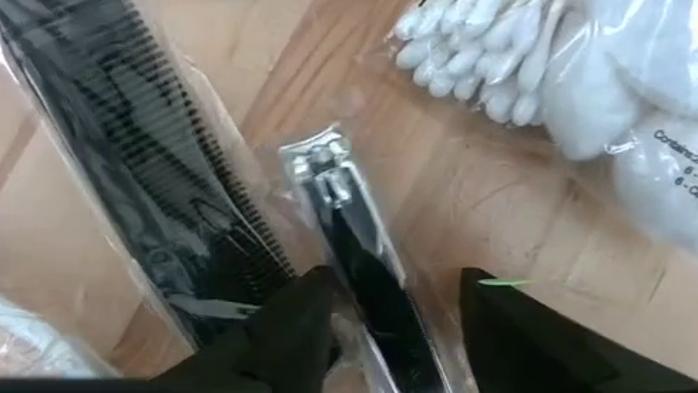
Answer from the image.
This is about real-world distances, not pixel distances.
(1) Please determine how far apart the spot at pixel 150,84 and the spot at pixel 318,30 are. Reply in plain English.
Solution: The straight-line distance between the spot at pixel 150,84 and the spot at pixel 318,30 is 41 mm.
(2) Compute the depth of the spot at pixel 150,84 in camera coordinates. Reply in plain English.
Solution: The distance from the camera to the spot at pixel 150,84 is 106 mm.
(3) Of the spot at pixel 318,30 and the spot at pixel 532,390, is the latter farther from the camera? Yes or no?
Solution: no
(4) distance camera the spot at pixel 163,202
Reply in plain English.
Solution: The photo places the spot at pixel 163,202 at a depth of 106 mm.
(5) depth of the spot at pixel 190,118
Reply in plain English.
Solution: The spot at pixel 190,118 is at a depth of 108 mm.
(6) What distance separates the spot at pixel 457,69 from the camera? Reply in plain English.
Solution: The estimated depth of the spot at pixel 457,69 from the camera is 104 mm.
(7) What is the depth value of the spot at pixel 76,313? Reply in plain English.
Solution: The estimated depth of the spot at pixel 76,313 from the camera is 109 mm.
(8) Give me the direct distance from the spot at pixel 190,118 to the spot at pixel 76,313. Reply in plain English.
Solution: The distance from the spot at pixel 190,118 to the spot at pixel 76,313 is 54 mm.
